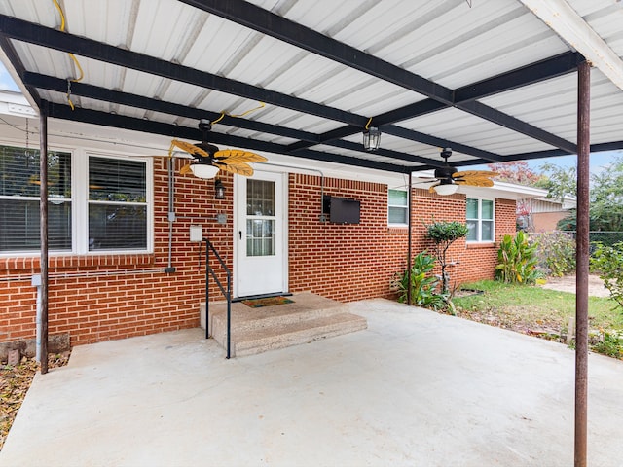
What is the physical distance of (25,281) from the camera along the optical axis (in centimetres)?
377

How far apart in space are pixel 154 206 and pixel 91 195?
72cm

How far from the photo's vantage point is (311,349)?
4.04 meters

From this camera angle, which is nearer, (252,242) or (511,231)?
(252,242)

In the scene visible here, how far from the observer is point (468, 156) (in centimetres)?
568

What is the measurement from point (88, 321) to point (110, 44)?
332cm

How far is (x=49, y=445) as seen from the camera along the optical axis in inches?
89.6

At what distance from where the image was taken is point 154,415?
2619 millimetres

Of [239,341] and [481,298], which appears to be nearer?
[239,341]

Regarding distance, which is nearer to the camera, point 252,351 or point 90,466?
point 90,466

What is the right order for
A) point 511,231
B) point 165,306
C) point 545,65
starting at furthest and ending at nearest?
point 511,231 > point 165,306 > point 545,65

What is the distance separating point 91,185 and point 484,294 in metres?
7.96

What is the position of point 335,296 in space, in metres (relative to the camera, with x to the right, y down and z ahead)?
(0.45, 1.19, 6.29)

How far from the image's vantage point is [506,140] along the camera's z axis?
183 inches

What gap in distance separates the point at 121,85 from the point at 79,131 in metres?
1.37

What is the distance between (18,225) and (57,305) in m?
1.02

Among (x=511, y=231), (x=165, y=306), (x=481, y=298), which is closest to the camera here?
(x=165, y=306)

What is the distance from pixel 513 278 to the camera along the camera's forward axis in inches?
359

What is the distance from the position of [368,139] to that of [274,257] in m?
2.67

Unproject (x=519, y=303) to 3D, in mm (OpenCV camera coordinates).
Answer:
(4377, 1466, 6965)

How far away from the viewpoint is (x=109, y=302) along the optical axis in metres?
4.23

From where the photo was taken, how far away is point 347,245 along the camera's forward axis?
6441mm

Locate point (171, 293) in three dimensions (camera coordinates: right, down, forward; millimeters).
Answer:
(-1955, 838, 4629)
